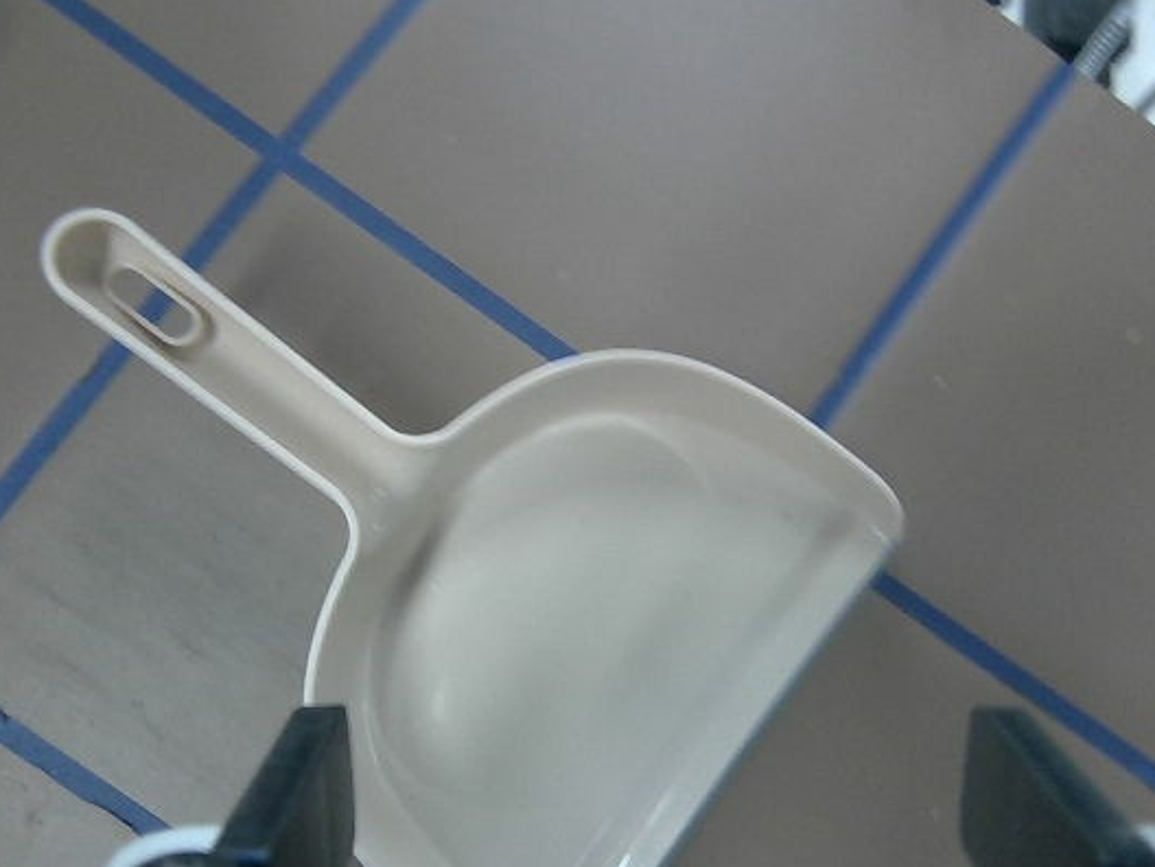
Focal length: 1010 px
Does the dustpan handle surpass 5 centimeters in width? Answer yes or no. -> no
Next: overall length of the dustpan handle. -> 16.9 centimeters
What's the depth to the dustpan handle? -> 39.0 centimeters
